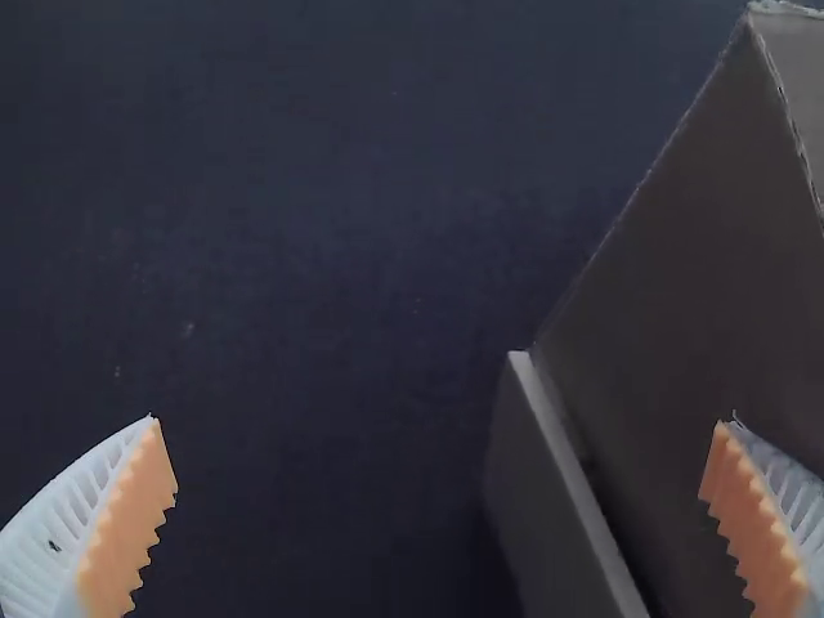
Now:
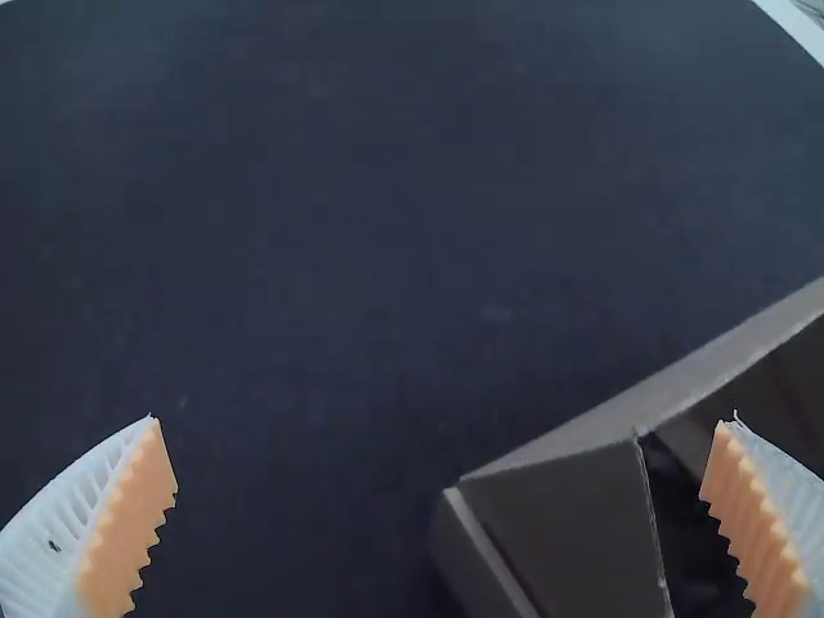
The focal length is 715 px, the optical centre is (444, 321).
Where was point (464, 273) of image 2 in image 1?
[567, 203]
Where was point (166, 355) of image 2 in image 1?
[176, 265]
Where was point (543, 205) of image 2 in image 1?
[663, 136]
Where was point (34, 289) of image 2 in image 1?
[26, 169]
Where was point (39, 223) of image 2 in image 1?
[46, 92]
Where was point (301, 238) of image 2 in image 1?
[367, 133]
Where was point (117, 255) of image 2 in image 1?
[133, 134]
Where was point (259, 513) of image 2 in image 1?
[273, 490]
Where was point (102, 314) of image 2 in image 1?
[103, 206]
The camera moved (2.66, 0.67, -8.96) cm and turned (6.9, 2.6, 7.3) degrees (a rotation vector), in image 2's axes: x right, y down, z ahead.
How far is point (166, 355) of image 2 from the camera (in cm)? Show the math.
In image 1: (176, 265)
Lens distortion: too large to triangulate
Estimated depth: about 37.6 cm
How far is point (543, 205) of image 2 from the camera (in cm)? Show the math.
In image 1: (663, 136)
Lens distortion: too large to triangulate
Estimated depth: about 47.3 cm
